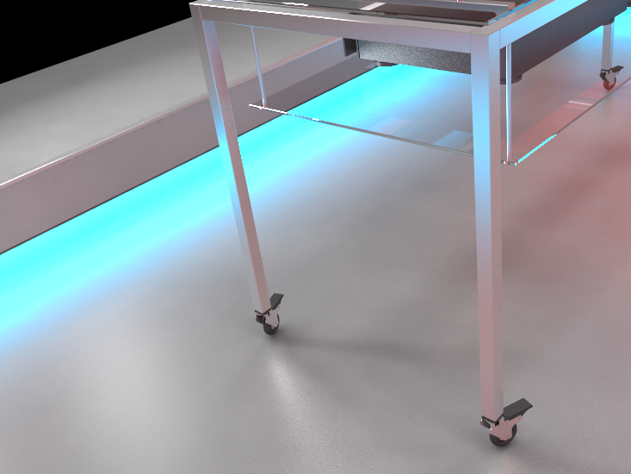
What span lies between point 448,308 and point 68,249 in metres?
1.03

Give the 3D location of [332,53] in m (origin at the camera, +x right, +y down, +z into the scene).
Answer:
(0.06, -0.59, 2.48)

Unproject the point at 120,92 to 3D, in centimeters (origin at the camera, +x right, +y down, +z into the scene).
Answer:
(-58, -43, 229)

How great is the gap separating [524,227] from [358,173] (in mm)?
554

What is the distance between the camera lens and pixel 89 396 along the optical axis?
1.47m

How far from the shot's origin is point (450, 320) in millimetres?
1527

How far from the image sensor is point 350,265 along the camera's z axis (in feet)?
5.75

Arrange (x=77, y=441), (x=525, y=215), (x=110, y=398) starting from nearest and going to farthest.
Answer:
1. (x=77, y=441)
2. (x=110, y=398)
3. (x=525, y=215)

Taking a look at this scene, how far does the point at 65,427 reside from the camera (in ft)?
4.62

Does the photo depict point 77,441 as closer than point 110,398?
Yes

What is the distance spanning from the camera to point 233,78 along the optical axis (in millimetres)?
2258

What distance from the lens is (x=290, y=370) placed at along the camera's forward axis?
1.46 meters

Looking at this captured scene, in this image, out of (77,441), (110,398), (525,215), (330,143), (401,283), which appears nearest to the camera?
(77,441)

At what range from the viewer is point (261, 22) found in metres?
1.13

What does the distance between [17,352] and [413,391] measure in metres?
0.86

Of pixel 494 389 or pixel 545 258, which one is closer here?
pixel 494 389

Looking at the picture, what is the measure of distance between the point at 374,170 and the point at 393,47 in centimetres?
81

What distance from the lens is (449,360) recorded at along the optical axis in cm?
142

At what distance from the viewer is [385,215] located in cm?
194

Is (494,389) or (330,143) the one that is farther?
(330,143)

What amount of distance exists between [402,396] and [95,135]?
1.11 m

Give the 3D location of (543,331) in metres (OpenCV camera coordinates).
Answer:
(0.44, 0.18, 1.46)

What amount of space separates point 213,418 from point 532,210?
0.95m
